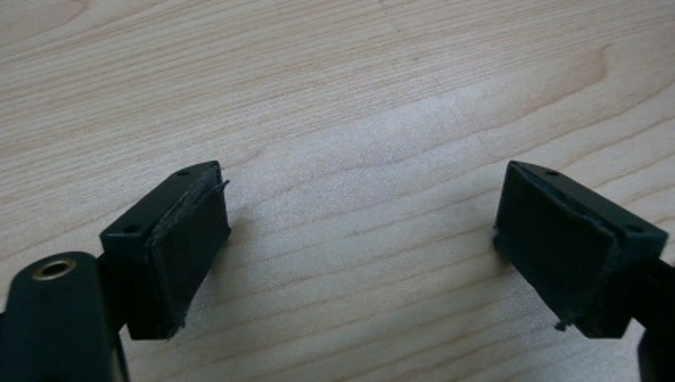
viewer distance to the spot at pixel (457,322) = 9.0 centimeters
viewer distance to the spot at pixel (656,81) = 12.4 centimeters
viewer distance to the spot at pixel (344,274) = 9.5 centimeters
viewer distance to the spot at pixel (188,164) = 10.9 centimeters
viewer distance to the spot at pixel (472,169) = 10.9 centimeters
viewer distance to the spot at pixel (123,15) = 13.6 centimeters
